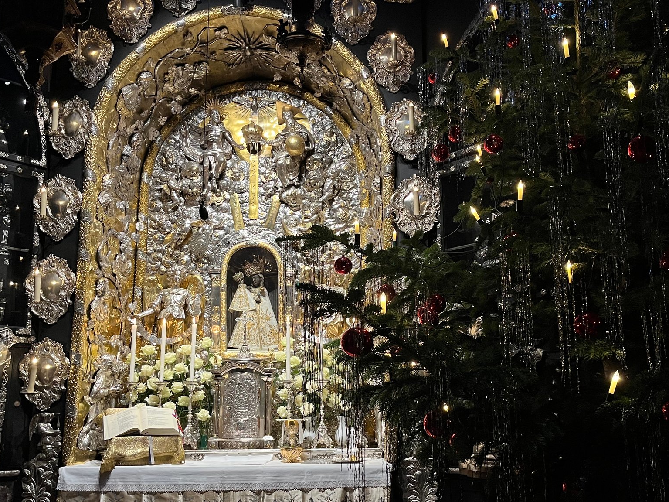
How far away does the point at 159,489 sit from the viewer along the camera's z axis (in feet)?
18.9

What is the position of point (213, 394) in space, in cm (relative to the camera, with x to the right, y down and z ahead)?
(-116, 138, 708)

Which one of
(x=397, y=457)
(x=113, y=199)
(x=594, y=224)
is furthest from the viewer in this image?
(x=113, y=199)

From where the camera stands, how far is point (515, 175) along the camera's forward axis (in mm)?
4206

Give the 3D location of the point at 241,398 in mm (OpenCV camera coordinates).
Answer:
(-890, 1410, 7039)

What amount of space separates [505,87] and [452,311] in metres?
1.36

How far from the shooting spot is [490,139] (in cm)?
410

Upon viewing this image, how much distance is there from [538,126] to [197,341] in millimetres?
4498

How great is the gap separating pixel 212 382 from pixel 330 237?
11.3 feet

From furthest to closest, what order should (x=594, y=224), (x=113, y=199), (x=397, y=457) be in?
(x=113, y=199) → (x=397, y=457) → (x=594, y=224)

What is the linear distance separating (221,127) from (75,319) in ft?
8.87

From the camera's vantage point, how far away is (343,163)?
8093 millimetres

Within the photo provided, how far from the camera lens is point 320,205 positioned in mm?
8019

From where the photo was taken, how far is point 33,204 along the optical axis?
6655 mm

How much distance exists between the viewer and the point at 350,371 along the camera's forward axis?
471 centimetres

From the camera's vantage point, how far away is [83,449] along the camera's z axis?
255 inches

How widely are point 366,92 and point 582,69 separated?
11.7 feet

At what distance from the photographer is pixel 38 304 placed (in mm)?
6453

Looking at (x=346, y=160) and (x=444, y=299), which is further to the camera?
(x=346, y=160)

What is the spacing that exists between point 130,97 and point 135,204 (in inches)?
44.4

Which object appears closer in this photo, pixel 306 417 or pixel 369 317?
pixel 369 317

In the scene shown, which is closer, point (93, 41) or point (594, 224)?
point (594, 224)

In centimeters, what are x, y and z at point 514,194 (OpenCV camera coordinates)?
(127, -40, 519)
